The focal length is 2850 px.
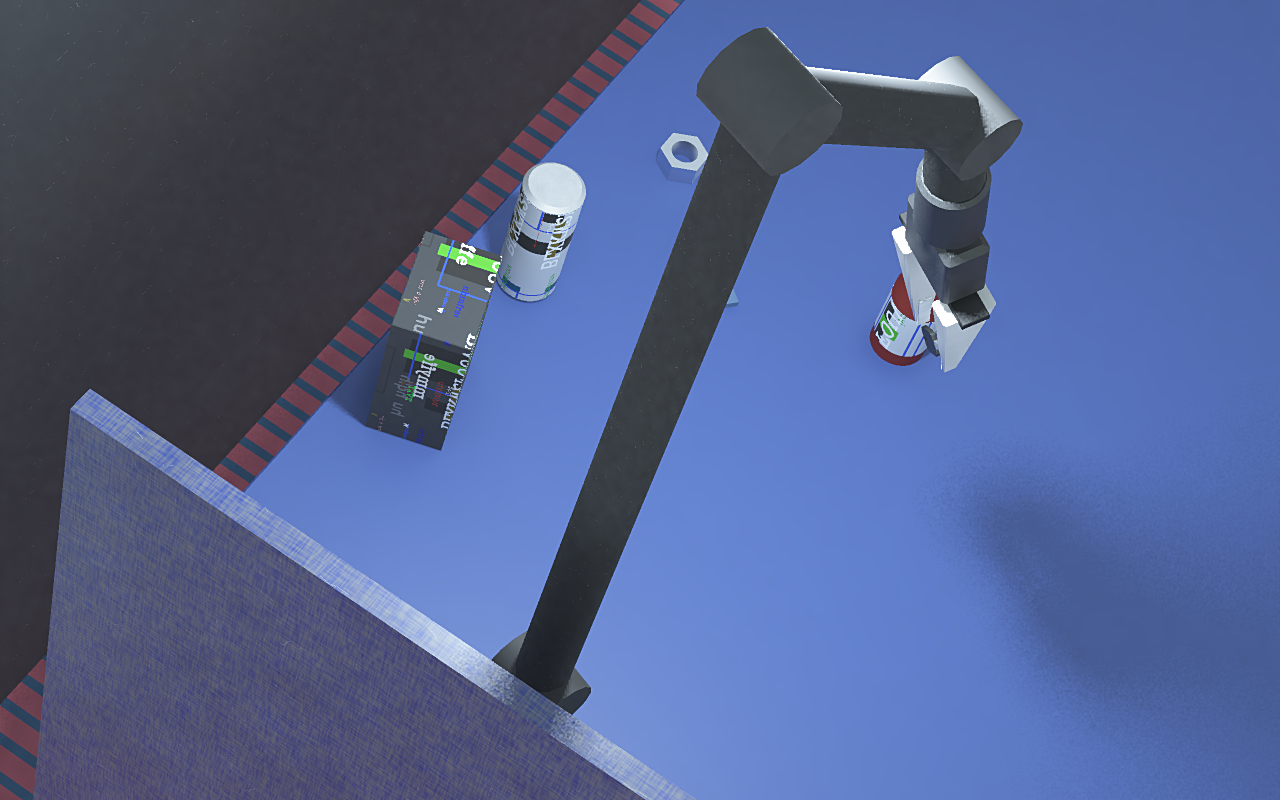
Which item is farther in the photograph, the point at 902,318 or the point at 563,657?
the point at 902,318

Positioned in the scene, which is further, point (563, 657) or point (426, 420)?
point (426, 420)

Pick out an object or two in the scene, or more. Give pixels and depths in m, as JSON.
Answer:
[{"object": "can", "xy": [540, 231], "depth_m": 2.340}, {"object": "key", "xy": [930, 340], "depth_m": 2.062}]

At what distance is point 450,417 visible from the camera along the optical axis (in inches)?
89.94

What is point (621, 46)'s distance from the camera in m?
3.858

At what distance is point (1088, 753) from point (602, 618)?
0.410 metres

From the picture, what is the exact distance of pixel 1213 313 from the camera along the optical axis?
2.585 m

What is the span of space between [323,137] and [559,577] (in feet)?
3.903

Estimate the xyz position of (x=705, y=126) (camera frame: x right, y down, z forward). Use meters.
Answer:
(0.059, -0.247, 2.574)

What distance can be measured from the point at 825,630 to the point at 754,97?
3.002 ft

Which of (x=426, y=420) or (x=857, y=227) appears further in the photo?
(x=857, y=227)

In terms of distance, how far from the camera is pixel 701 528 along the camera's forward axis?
2.341m

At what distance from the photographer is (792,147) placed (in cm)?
148.5

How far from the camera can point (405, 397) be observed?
2.277m

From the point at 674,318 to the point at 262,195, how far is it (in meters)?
1.357

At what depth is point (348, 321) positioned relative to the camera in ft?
11.547

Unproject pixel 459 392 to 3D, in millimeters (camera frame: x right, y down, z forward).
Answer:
(-145, -6, 2293)

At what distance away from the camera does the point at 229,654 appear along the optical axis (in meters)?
1.921
